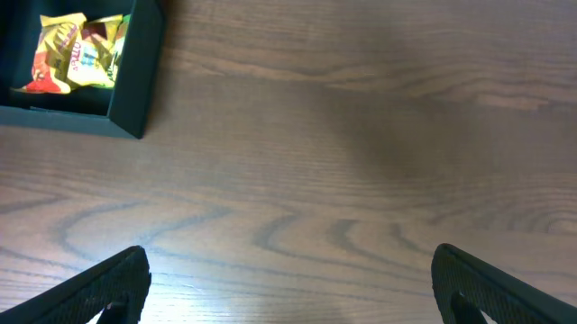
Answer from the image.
Question: In tool terms, how much left/right and up/down until the tool tip points at the yellow crinkly snack packet near (91, 58)?
Answer: 23.2 cm to the left and 3.9 cm up

Question: Tell me the along-axis distance from the gripper's tips to the yellow crinkly snack packet near (91, 58).
Answer: 28.8 cm

